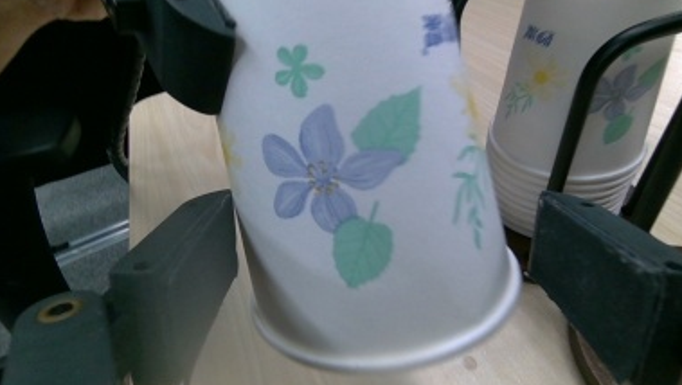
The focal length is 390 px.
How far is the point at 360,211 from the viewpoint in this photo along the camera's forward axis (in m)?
0.075

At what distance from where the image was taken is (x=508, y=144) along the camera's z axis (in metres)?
0.187

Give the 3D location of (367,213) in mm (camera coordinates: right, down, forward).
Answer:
(5, 4, 75)

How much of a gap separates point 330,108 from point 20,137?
13.46 inches

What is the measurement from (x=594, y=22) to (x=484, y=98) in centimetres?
20.5

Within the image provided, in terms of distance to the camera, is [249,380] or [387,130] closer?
[387,130]

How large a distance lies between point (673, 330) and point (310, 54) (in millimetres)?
74

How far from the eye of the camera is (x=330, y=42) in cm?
7.0

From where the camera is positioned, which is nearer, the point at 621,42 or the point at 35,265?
the point at 621,42

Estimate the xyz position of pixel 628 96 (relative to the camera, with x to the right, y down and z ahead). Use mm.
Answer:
(113, -38, 150)

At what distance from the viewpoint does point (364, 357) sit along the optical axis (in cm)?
8.0

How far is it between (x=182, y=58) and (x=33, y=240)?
38.5 centimetres

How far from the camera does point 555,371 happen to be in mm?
168

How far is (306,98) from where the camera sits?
0.238 ft

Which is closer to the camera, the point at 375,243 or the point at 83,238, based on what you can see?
the point at 375,243

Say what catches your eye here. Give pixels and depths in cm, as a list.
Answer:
- cup (364, 152): 7.3 cm

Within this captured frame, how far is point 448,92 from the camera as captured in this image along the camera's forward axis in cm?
7.6

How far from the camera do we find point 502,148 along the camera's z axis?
0.192 meters
